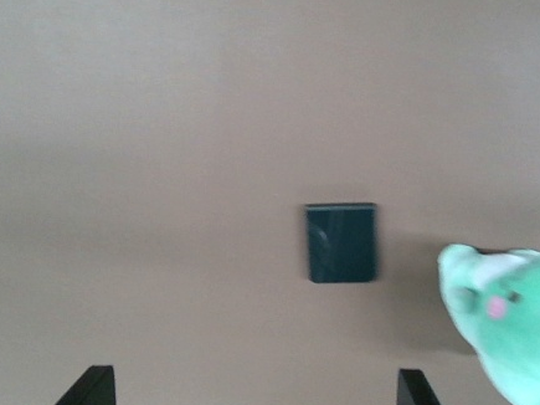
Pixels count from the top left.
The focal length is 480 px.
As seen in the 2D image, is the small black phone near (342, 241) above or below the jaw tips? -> Above.
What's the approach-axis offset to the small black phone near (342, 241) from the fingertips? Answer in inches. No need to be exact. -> Around 14 in.
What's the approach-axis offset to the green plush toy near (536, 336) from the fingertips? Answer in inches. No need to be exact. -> Around 6 in.
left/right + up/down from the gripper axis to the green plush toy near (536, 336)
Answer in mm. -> Right: 184 mm; down: 51 mm.
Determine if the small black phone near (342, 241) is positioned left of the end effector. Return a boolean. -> False
